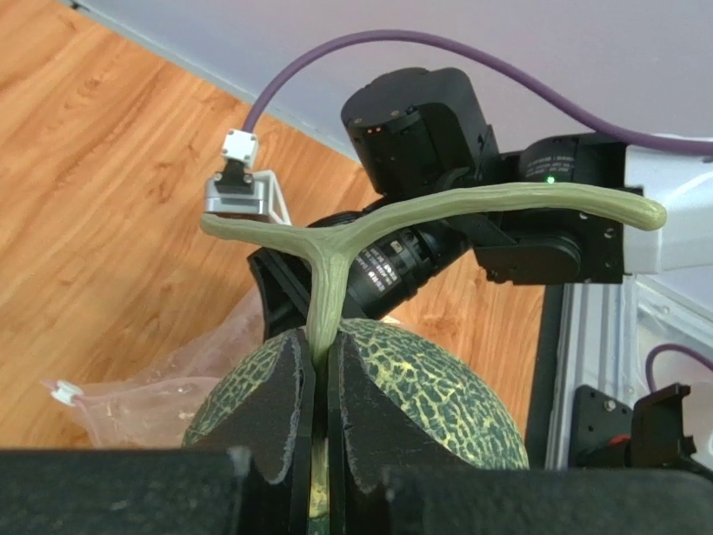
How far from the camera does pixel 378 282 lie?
1.100 ft

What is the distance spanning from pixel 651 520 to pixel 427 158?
288 millimetres

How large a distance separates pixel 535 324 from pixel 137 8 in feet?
1.969

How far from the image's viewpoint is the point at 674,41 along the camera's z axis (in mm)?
552

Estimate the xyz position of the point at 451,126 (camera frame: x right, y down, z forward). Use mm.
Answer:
(49, -73, 295)

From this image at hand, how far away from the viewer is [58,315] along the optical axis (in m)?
0.446

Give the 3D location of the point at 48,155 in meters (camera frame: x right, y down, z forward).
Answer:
(-0.292, -0.106, 0.517)

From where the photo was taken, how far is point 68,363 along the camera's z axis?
430 mm

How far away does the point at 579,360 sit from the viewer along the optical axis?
2.095 feet

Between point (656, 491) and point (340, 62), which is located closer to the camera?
point (656, 491)

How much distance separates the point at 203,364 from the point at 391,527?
459 millimetres

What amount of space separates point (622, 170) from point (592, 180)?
0.015 m

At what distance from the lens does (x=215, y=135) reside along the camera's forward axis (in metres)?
0.609

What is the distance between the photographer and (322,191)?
626 millimetres

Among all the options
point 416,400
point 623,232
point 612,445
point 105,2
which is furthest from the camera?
point 105,2

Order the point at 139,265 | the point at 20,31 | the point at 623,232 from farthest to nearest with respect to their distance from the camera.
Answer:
the point at 20,31, the point at 139,265, the point at 623,232

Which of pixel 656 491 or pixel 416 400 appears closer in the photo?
pixel 656 491

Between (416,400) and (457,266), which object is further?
(457,266)

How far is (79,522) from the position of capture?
0.029 meters

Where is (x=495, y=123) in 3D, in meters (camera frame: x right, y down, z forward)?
(0.158, -0.165, 0.658)

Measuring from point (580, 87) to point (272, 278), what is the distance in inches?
17.26

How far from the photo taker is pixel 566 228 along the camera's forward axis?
0.980 feet

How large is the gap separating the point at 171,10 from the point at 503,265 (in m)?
0.548
